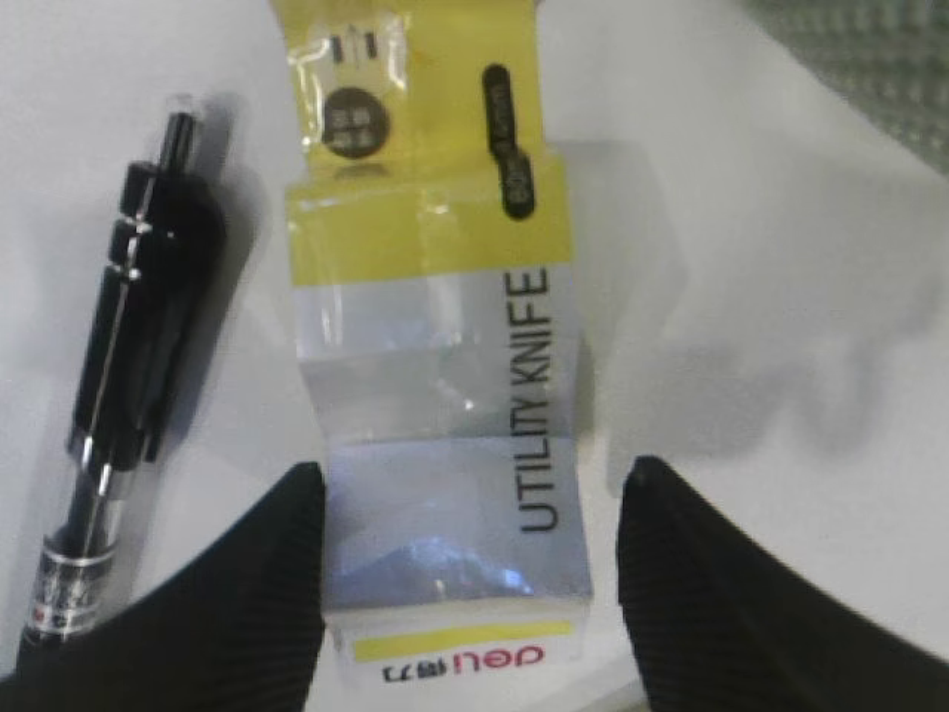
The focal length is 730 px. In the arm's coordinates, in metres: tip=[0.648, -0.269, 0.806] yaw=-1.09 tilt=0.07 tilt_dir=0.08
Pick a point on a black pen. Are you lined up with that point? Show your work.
Black pen: at (166, 245)
Spot straight below the gripper: (470, 480)
Gap right in the image ≈ -0.045 m
Gap up in the image ≈ 0.038 m
Image right, in the arm's axes = (cos(yaw), sin(yaw)) = (cos(-1.09), sin(-1.09)) = (0.462, -0.887)
Image up, in the arm's axes = (-sin(yaw), cos(yaw)) = (0.887, 0.462)
Move = gap right × image right + gap up × image up = -0.045 × (0.462, -0.887) + 0.038 × (0.887, 0.462) = (0.013, 0.057) m
New position = tip + move = (0.648, -0.269) + (0.013, 0.057) = (0.661, -0.212) m
Length of the move = √(0.013² + 0.057²) = 0.058 m
Lined up (within 0.02 m)? 0.058 ≥ 0.02, so no
